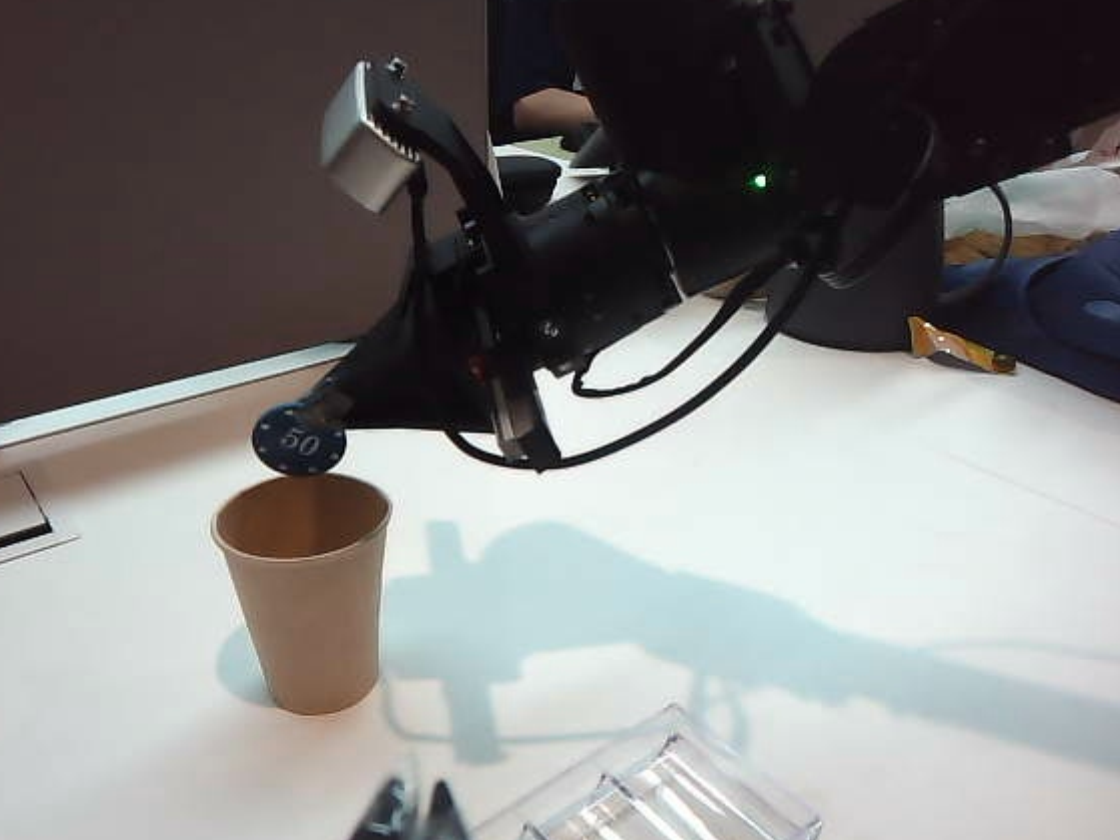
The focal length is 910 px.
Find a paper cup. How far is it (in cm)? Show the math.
Location: (307, 590)
Opposite edges: (234, 587), (380, 599)
Apparent span = √((380 - 234)² + (599 - 587)²) = 146 px
Actual span ≈ 6.2 cm
Distance = focal length · actual span / apparent span = 910 · 6.2 / 146 = 38.6 cm
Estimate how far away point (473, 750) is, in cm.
39.6
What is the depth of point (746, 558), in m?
0.520
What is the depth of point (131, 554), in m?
0.531
